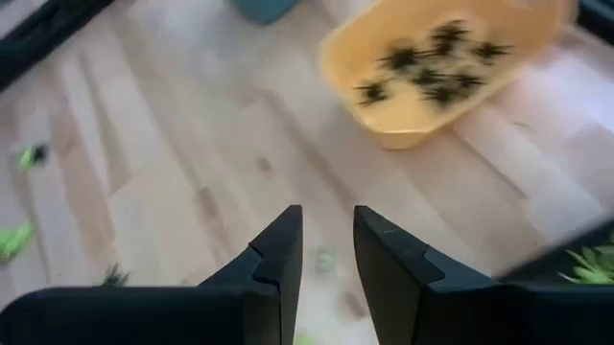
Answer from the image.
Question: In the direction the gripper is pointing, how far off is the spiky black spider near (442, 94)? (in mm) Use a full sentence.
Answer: The remaining forward travel before the fingers are even with the spiky black spider near (442, 94) is 167mm.

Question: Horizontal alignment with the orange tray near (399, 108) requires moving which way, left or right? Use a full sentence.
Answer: To grasp the orange tray near (399, 108), the jaws have to slide right.

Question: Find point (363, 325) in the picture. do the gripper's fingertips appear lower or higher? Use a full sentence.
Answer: The gripper's fingertips are higher in the picture.

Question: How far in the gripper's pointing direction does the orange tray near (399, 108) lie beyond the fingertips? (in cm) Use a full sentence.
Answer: The axial distance from the jaws to the orange tray near (399, 108) is 17.1cm.

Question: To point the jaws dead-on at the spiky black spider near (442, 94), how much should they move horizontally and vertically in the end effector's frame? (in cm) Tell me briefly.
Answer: Move 10.3cm to the right and 2.4cm up.

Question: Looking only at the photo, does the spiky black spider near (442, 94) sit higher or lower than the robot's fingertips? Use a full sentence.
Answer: The spiky black spider near (442, 94) is higher in the photo.

